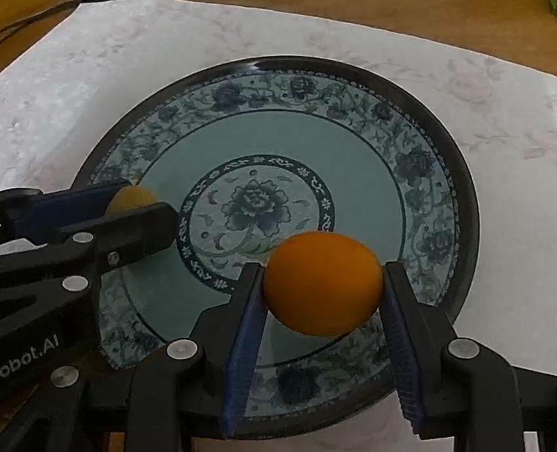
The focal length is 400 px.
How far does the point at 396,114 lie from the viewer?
0.172m

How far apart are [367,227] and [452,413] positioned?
98mm

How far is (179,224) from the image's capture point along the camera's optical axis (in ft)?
0.563

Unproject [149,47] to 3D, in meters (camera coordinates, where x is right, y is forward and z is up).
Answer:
(-0.098, 0.261, 0.126)

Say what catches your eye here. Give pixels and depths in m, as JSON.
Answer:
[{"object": "rounder orange", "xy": [323, 284], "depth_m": 0.105}]

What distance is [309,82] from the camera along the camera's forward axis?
19.3cm

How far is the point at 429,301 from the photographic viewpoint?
0.424 feet

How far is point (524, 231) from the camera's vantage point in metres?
0.145

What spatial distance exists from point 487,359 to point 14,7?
0.518 meters

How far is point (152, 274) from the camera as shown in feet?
0.527

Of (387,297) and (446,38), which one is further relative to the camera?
(446,38)

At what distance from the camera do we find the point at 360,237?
15.5cm

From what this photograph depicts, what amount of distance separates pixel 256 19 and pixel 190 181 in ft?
0.505

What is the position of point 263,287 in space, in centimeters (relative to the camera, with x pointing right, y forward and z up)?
(-0.5, 11.5, -1.8)

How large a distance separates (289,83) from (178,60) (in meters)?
0.097

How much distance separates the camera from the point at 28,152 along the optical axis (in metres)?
0.221

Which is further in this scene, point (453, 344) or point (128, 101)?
point (128, 101)

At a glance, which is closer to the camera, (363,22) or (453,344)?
(453,344)
